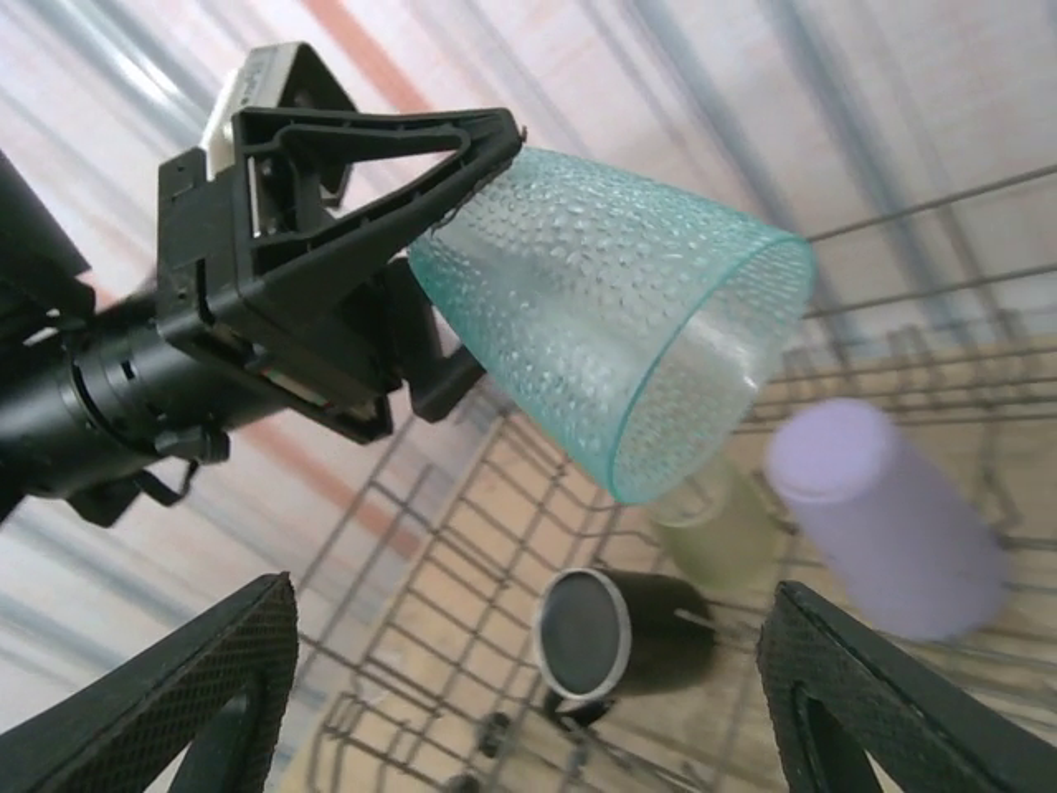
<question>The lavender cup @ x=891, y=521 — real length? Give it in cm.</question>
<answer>14.6</answer>
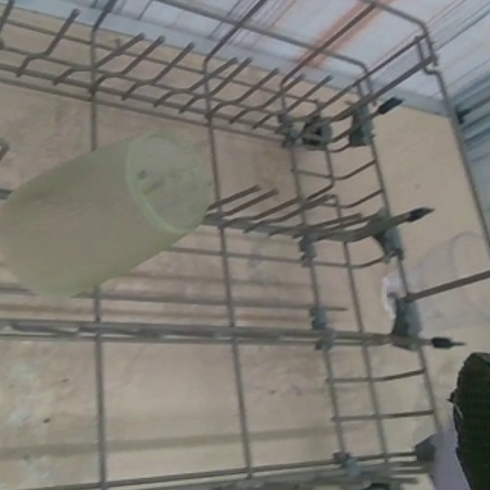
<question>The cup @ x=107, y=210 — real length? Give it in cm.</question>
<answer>13.2</answer>
